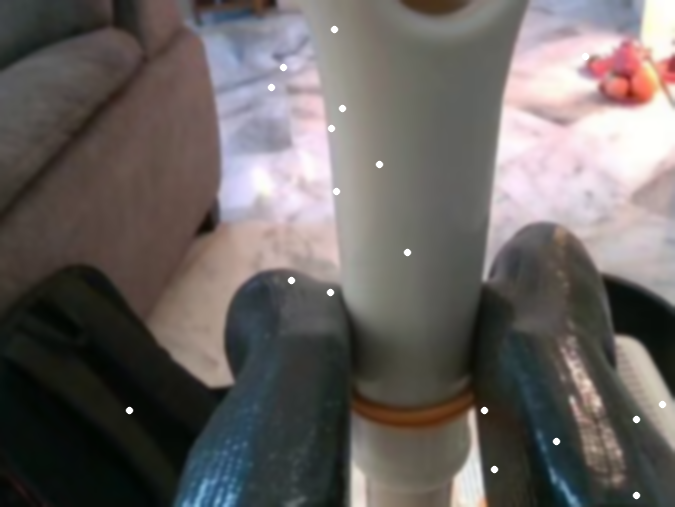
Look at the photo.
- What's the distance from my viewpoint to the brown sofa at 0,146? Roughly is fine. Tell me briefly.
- Around 86 cm.
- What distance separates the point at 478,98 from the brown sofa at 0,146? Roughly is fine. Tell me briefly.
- I get 91 cm.
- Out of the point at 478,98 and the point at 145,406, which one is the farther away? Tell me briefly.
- the point at 145,406
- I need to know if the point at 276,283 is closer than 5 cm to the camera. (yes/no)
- no
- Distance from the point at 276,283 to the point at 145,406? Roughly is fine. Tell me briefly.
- Close to 86 cm.
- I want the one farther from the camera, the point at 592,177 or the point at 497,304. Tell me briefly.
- My answer is the point at 592,177.
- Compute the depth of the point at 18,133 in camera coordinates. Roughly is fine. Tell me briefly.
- Somewhere near 87 cm.
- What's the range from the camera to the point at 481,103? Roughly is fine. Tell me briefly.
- The depth is 7 cm.
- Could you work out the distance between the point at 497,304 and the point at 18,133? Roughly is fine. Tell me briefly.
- Estimated: 92 cm.
